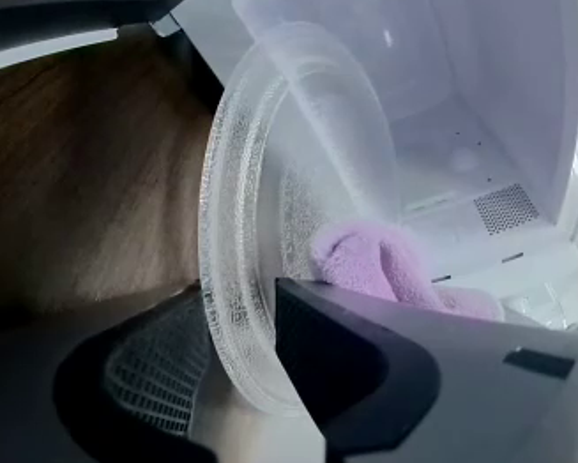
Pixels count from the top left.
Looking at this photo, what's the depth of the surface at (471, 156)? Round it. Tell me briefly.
The camera is 30 cm from the surface at (471, 156).

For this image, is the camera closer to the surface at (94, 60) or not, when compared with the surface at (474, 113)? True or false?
True

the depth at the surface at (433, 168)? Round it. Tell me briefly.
32 cm or so.

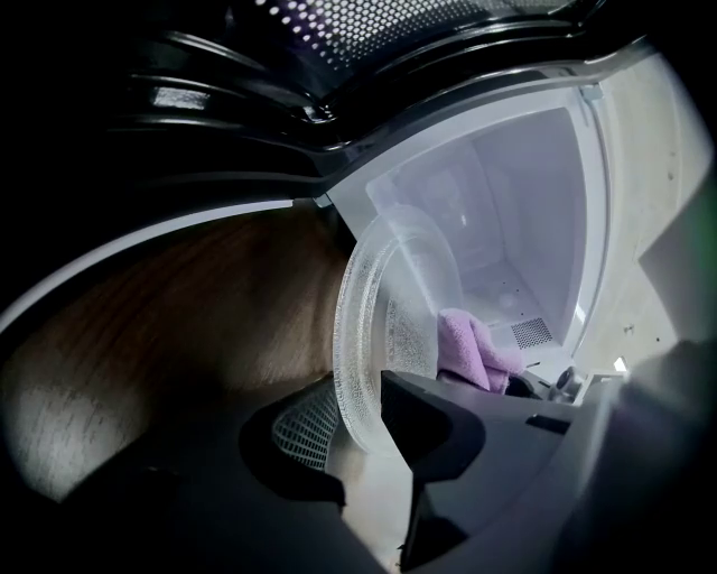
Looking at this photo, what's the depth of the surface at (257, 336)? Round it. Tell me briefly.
The camera is 7 cm from the surface at (257, 336).

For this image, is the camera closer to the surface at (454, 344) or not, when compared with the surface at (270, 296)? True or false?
False

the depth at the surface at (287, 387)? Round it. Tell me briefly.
8 cm or so.

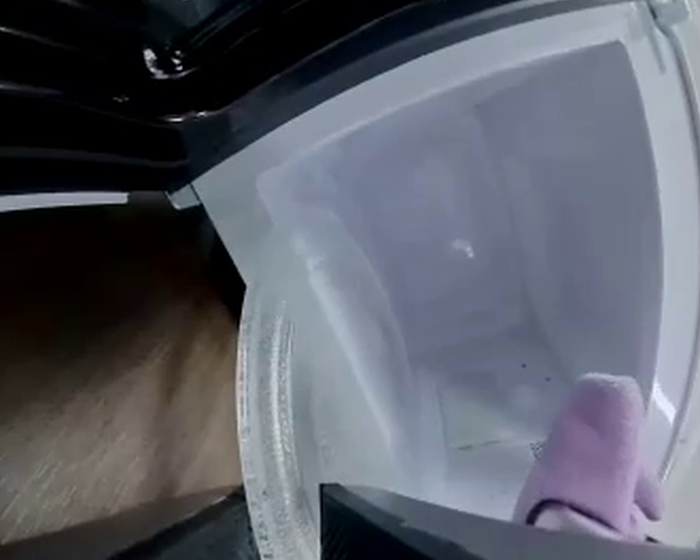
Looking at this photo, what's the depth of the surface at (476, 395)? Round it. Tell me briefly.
The camera is 34 cm from the surface at (476, 395).

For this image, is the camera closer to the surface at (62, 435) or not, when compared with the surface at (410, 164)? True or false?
True

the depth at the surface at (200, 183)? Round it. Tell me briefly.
15 cm or so.

